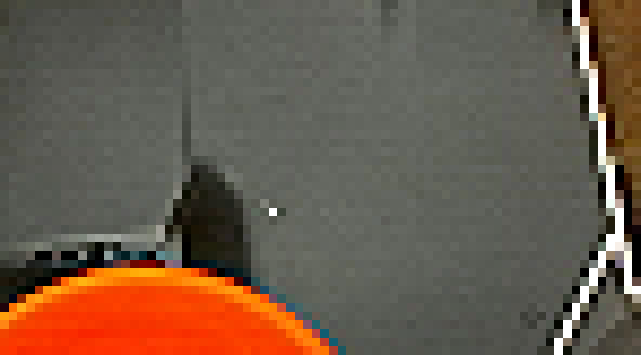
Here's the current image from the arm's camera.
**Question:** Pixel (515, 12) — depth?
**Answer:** 428 mm

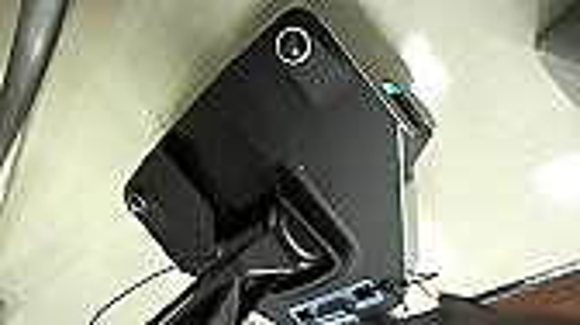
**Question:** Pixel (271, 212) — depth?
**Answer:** 539 mm

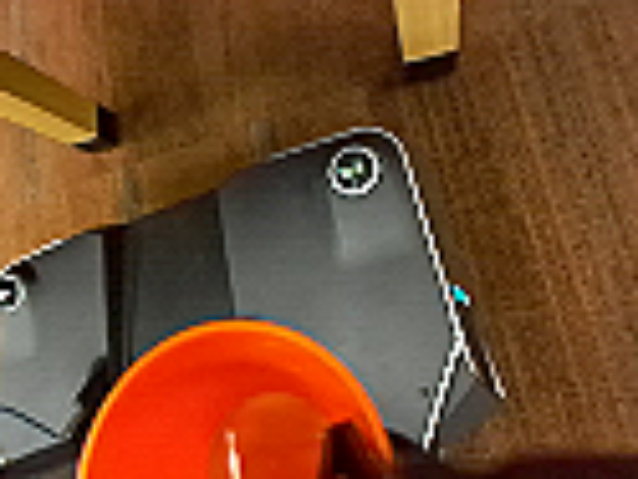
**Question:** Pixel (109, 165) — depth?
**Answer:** 961 mm

